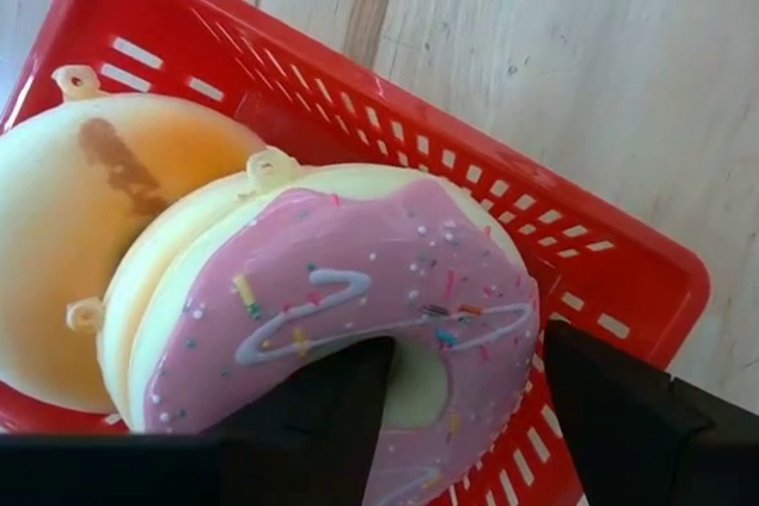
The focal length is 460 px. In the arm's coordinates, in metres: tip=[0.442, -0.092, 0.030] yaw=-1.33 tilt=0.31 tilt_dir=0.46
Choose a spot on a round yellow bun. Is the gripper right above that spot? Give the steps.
Round yellow bun: pixel (70, 241)
Where the gripper would land: (469, 336)
Error right in the picture ≈ -0.082 m
Error up in the picture ≈ 0.024 m
Picture right, in the arm's axes = (cos(yaw), sin(yaw)) = (cos(-1.33), sin(-1.33)) = (0.238, -0.971)
Picture up, in the arm's axes = (-sin(yaw), cos(yaw)) = (0.971, 0.238)
Move = error right × picture right + error up × picture up = -0.082 × (0.238, -0.971) + 0.024 × (0.971, 0.238) = (0.004, 0.085) m
Target = tip + move = (0.442, -0.092) + (0.004, 0.085) = (0.446, -0.007) m
Length of the move = √(0.004² + 0.085²) = 0.085 m
Lined up (within 0.02 m)? 0.085 ≥ 0.02, so no
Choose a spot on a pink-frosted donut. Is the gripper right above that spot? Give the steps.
Pink-frosted donut: pixel (325, 294)
Where the gripper would land: (469, 336)
Error right in the picture ≈ -0.024 m
Error up in the picture ≈ 0.015 m
Picture right, in the arm's axes = (cos(yaw), sin(yaw)) = (cos(-1.33), sin(-1.33)) = (0.238, -0.971)
Picture up, in the arm's axes = (-sin(yaw), cos(yaw)) = (0.971, 0.238)
Move = error right × picture right + error up × picture up = -0.024 × (0.238, -0.971) + 0.015 × (0.971, 0.238) = (0.009, 0.027) m
Target = tip + move = (0.442, -0.092) + (0.009, 0.027) = (0.451, -0.065) m
Length of the move = √(0.009² + 0.027²) = 0.028 m
Lined up (within 0.02 m)? 0.028 ≥ 0.02, so no
